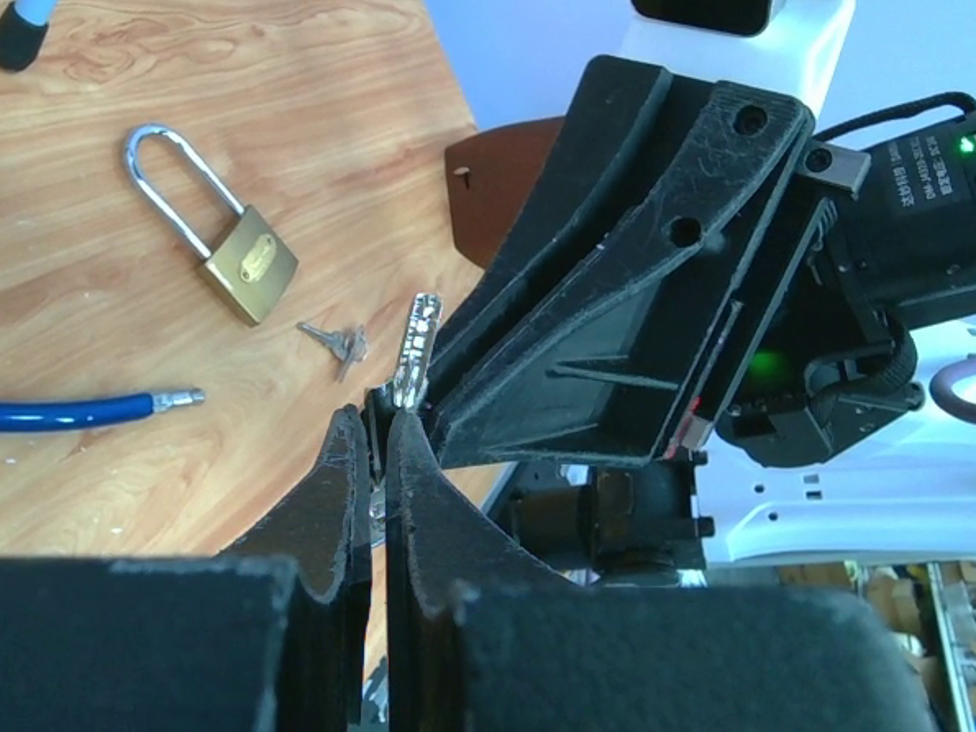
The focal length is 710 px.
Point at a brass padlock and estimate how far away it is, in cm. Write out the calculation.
Position in the image: (250, 265)
Edges: (133, 132), (277, 298)
Apparent span = sqrt((277 - 133)**2 + (298 - 132)**2) = 220 px
True span ~ 11.3 cm
Distance = focal length * true span / apparent span = 710 * 11.3 / 220 = 36.5 cm
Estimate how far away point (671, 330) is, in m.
0.186
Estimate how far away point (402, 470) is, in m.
0.107
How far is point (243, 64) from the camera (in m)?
0.447
